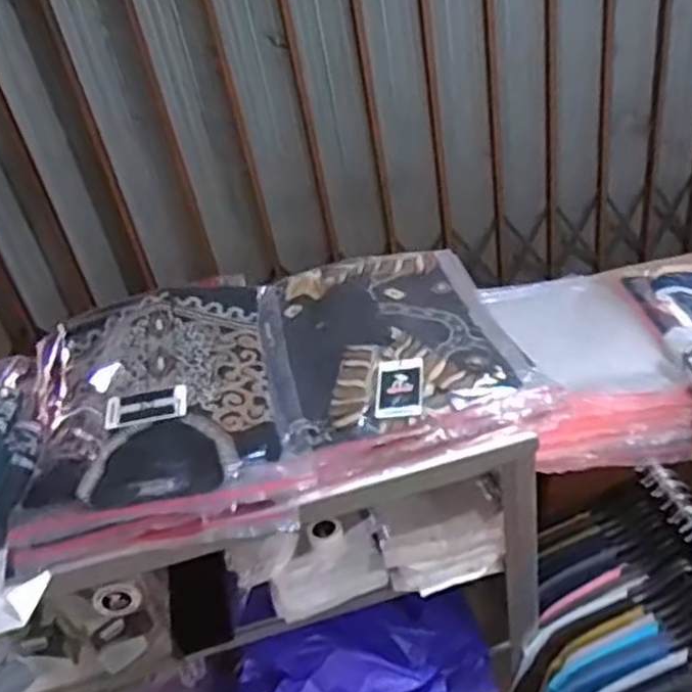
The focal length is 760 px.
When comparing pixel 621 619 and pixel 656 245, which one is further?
pixel 656 245

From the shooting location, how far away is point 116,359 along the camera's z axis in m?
0.93

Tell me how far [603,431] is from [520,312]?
32.3 cm

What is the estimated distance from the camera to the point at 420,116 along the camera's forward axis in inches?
76.07

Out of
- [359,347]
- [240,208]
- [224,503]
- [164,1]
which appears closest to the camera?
[224,503]

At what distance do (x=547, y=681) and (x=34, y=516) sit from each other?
0.68 metres

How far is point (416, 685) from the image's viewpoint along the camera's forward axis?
971mm

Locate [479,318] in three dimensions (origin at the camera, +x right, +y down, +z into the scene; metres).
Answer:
(0.174, -0.034, 0.975)

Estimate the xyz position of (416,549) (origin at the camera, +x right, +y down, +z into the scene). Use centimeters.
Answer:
(9.2, 26.3, 96.5)

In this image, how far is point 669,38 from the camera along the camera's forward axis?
1.93 meters

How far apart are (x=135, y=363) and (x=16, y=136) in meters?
1.25

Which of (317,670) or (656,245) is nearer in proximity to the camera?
(317,670)

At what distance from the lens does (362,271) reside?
1.07 meters

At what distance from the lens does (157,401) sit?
85.1 centimetres

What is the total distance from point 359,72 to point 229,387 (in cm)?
122.9

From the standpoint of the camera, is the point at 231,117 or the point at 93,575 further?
the point at 231,117

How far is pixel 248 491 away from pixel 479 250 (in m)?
1.52

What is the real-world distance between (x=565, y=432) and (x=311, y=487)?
0.39 metres

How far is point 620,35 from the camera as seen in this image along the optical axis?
6.283ft

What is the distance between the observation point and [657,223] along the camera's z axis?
218.8 centimetres

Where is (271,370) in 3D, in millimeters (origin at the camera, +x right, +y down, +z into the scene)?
(-86, 31, 915)

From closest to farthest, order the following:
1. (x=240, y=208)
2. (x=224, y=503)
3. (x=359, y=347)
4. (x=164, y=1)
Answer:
(x=224, y=503), (x=359, y=347), (x=164, y=1), (x=240, y=208)

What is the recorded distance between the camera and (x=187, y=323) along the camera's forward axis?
971 millimetres
